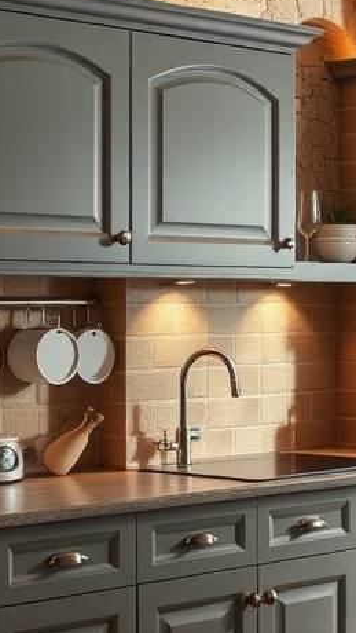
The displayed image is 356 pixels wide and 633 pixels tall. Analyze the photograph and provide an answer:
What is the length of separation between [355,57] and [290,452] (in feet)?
5.15

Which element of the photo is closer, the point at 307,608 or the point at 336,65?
the point at 307,608

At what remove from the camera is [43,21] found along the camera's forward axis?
14.6 ft

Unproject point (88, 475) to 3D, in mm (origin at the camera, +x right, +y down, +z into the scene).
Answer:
(-277, 492, 4891)

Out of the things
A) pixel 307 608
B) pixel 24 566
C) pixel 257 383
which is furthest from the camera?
pixel 257 383

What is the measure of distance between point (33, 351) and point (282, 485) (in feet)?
2.81

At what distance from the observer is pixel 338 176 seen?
6096mm

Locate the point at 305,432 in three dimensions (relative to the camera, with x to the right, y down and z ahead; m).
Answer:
(0.48, 0.43, 5.87)

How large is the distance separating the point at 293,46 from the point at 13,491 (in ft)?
6.20

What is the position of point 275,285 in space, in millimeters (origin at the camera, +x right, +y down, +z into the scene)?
(355, -112, 5709)

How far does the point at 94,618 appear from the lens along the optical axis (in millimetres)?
4147

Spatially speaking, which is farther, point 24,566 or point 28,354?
point 28,354

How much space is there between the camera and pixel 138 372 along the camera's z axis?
5.11 m

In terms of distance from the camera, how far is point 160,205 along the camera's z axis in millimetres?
4832

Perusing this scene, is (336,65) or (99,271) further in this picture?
(336,65)

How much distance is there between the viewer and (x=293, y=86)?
531 centimetres

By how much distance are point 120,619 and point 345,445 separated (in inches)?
77.0

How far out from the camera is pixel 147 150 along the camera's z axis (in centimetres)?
477

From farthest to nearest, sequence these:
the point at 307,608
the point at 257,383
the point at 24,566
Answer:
the point at 257,383
the point at 307,608
the point at 24,566

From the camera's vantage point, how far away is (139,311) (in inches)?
201

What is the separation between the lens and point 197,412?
5.36m

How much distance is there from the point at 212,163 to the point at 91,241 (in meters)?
0.60

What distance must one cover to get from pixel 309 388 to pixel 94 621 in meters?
1.97
